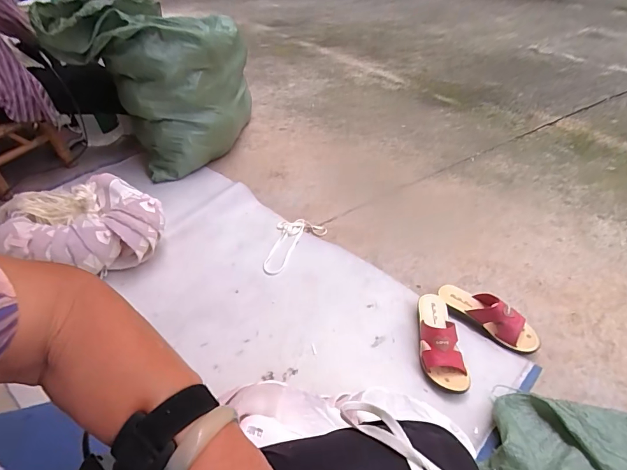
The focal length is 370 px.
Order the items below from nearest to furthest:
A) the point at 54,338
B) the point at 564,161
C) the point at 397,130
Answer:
the point at 54,338 < the point at 564,161 < the point at 397,130

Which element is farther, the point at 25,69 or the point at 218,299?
the point at 25,69

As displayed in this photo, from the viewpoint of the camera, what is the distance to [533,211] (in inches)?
46.07

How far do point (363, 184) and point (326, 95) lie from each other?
0.753 metres

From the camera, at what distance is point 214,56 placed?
3.943 feet

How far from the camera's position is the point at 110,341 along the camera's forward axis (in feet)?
0.814

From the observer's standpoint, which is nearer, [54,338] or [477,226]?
[54,338]

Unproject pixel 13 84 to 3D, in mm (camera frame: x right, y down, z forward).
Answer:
(-946, -475, 1178)

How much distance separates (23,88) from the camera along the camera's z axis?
1.198m

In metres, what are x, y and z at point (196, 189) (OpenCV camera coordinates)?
(-0.427, -0.166, 1.365)

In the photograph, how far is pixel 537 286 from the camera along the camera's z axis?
37.22 inches

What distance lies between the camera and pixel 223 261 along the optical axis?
1059 millimetres

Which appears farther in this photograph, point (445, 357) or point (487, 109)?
point (487, 109)

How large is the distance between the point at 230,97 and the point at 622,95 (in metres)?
1.818

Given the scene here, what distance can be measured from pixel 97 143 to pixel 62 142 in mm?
196

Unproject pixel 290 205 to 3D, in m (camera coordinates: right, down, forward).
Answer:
(-0.078, -0.102, 1.290)

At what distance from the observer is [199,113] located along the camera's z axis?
4.201ft

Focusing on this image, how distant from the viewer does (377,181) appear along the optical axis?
1.376m

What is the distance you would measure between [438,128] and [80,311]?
163.6cm

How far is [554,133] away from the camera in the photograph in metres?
1.533

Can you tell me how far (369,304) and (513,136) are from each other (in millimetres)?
1083

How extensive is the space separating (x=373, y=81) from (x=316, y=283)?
4.924 feet

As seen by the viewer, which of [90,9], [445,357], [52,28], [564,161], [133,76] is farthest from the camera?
[564,161]
